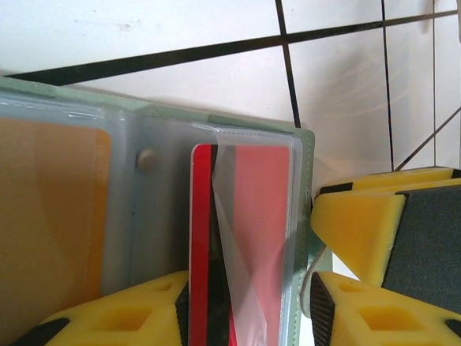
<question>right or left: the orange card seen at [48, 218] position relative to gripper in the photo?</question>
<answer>Left.</answer>
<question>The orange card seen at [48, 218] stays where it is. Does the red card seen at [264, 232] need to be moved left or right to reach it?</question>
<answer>Left.</answer>
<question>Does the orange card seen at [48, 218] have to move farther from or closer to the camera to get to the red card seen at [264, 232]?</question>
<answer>Farther.</answer>
